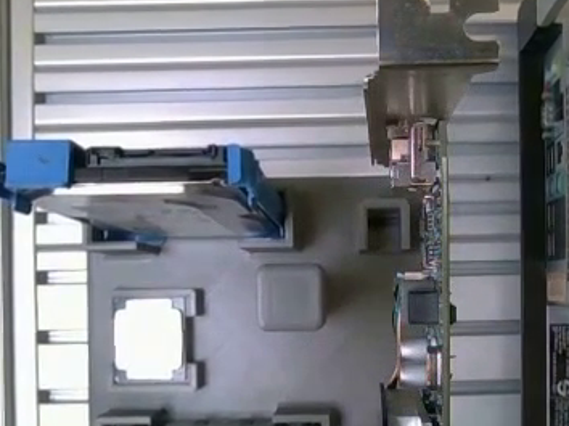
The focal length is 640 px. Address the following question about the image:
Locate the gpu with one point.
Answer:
(426, 306)

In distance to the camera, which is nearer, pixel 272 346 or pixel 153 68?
pixel 272 346

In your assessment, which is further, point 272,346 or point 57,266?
point 57,266

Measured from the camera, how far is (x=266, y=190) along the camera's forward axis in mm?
324

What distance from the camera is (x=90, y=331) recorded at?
0.423m

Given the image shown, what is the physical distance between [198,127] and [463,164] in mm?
177

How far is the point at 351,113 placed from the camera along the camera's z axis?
42.8 cm

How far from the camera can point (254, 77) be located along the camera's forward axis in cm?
43.9

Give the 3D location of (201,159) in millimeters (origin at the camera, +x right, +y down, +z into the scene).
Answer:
(-34, -21, 275)

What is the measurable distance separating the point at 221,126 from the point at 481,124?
172 mm

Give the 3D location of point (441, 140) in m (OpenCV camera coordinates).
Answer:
(0.041, -0.019, 0.166)

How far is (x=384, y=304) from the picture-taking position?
0.404 metres

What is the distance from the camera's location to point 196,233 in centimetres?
39.9

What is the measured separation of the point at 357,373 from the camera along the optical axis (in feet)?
1.315

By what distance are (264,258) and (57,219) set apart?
14.2cm

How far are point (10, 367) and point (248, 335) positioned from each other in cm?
16.3

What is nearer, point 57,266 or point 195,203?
point 195,203

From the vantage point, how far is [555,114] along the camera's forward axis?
1.201 feet
